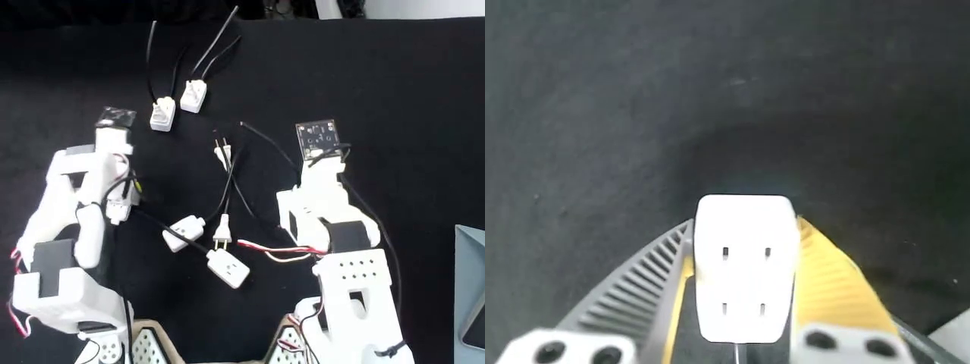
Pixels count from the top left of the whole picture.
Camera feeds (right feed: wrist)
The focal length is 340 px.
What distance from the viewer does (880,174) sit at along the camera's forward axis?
0.11 m

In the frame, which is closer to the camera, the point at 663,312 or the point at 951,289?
the point at 663,312

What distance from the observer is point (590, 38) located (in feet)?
0.31

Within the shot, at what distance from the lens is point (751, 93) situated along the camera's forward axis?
0.325ft

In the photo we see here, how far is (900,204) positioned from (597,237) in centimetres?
10.0

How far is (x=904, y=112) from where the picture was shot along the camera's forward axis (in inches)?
3.96

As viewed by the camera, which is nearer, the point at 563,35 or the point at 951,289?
the point at 563,35

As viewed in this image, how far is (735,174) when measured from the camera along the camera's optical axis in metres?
0.11

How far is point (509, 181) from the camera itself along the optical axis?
0.11 metres

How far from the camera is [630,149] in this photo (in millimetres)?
105

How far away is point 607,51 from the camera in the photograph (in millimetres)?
96

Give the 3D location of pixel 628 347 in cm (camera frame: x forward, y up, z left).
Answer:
(7.1, -3.5, 1.9)

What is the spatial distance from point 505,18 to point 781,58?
3.00 inches

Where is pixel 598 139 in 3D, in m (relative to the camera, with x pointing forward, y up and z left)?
(0.105, 0.012, 0.037)

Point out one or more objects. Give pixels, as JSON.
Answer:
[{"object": "white outlet socket", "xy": [744, 277]}]

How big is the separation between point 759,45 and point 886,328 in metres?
0.08

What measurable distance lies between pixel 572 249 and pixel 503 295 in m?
0.04
